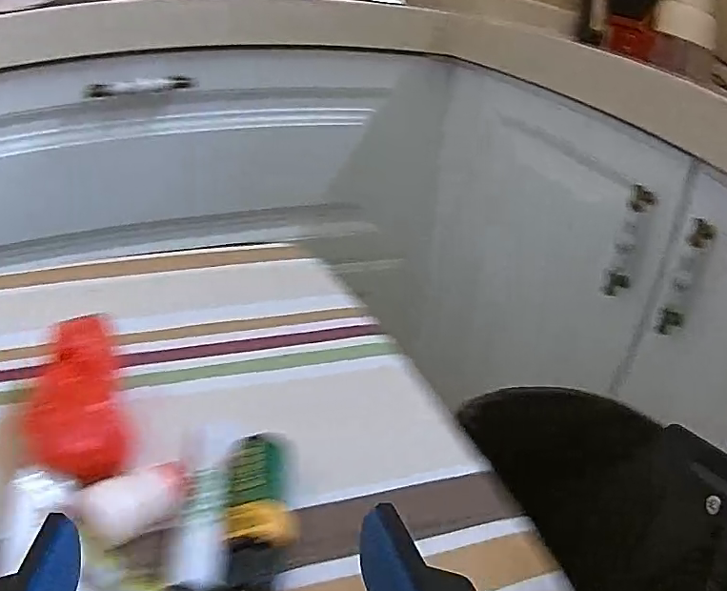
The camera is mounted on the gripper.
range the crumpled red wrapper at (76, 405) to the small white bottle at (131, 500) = 5 cm
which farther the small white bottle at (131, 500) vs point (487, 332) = point (487, 332)
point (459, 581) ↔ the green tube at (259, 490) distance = 13 cm
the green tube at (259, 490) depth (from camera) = 21 cm
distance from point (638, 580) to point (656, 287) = 28 cm
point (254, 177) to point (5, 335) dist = 47 cm
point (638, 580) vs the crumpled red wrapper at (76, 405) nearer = the crumpled red wrapper at (76, 405)
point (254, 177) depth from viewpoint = 73 cm
